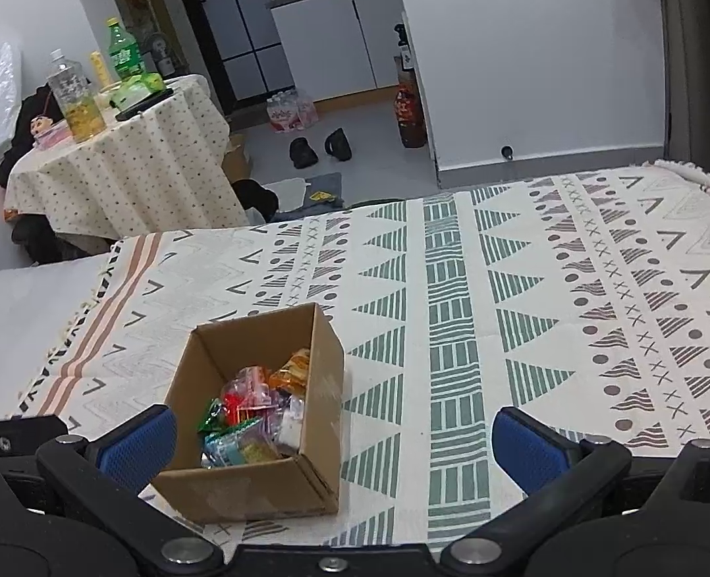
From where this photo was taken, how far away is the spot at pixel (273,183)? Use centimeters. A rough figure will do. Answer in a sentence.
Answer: Relative to the camera, the spot at pixel (273,183) sits at a depth of 216 cm.
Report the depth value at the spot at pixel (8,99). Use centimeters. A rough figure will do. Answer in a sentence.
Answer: The camera is separated from the spot at pixel (8,99) by 144 cm.
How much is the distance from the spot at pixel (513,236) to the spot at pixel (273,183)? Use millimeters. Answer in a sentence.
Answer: distance from the spot at pixel (513,236) to the spot at pixel (273,183) is roughly 1645 mm
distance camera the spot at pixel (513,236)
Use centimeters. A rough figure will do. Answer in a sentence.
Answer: The spot at pixel (513,236) has a depth from the camera of 67 cm.
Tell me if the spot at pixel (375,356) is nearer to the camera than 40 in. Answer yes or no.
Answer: Yes
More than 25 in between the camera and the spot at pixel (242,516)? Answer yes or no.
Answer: No
